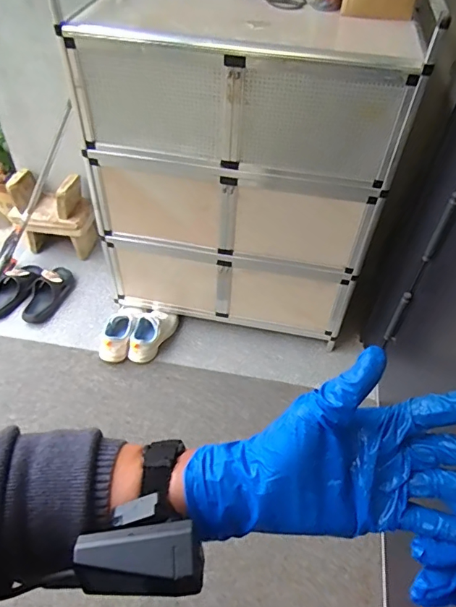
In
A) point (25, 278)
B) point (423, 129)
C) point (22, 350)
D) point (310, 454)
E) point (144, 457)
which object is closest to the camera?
point (310, 454)

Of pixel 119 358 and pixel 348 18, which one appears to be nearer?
pixel 348 18

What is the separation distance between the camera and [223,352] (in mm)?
1635

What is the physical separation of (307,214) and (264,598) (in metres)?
0.997

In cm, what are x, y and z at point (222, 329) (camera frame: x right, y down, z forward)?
(-2.0, 9.6, 169.3)

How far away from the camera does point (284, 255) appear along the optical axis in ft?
4.536

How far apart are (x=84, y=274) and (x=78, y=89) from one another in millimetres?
930

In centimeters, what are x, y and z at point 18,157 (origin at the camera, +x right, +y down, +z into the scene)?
(-81.1, -56.5, 176.3)

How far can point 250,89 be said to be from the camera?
1.018 metres

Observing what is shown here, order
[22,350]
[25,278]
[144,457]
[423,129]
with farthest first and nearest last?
[25,278] → [22,350] → [423,129] → [144,457]

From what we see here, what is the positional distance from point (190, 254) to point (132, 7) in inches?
27.04

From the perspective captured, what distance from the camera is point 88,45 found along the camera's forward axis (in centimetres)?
101.9

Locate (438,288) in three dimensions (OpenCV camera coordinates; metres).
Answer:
(0.555, -0.039, 1.201)

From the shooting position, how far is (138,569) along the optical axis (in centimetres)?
24.2

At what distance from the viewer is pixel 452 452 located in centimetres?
28.1

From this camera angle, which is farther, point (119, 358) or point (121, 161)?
point (119, 358)

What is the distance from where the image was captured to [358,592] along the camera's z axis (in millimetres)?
1146

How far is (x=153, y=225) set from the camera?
1394 millimetres

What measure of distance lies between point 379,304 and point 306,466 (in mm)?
1331

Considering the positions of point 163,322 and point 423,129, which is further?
point 163,322

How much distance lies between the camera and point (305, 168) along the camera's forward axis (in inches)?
45.49

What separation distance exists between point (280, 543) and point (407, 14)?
135.0 centimetres

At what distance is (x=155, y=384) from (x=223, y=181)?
0.711 m
